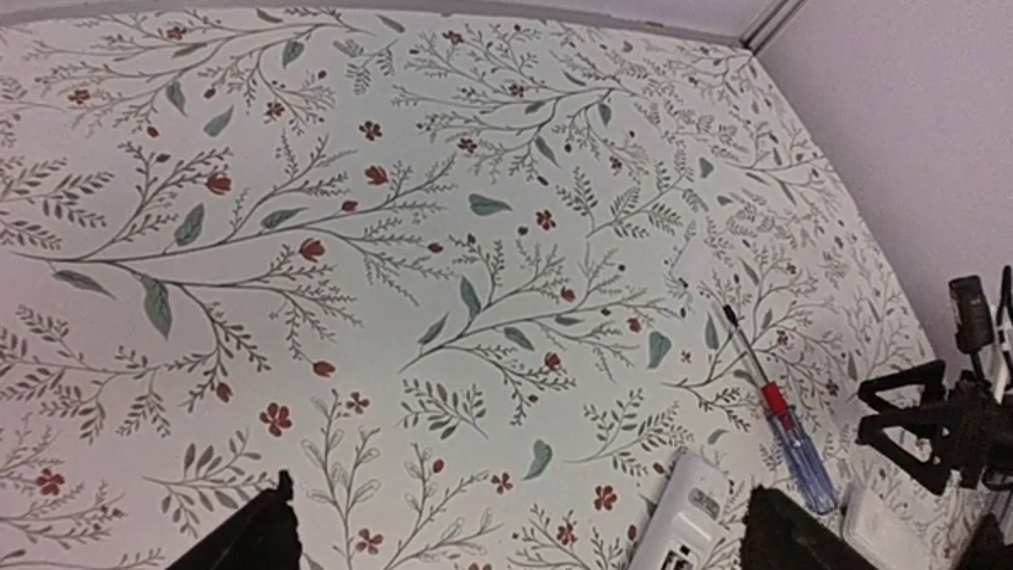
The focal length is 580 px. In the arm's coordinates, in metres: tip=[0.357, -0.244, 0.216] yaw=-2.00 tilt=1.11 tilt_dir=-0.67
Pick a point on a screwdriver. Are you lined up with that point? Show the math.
Screwdriver: pixel (802, 456)
Spot straight below the gripper: (340, 556)
Offset right in the image ≈ 0.332 m
Offset up in the image ≈ 0.070 m
Image right, in the arm's axes = (cos(yaw), sin(yaw)) = (cos(-2.00), sin(-2.00)) = (-0.416, -0.909)
Image up, in the arm's axes = (-sin(yaw), cos(yaw)) = (0.909, -0.416)
Move = offset right · image right + offset up · image up = 0.332 · (-0.416, -0.909) + 0.070 · (0.909, -0.416) = (-0.074, -0.331) m
Target = tip + move = (0.357, -0.244) + (-0.074, -0.331) = (0.283, -0.575) m
Length of the move = √((-0.074)² + (-0.331)²) = 0.339 m
Lined up (within 0.02 m)? 0.339 ≥ 0.02, so no
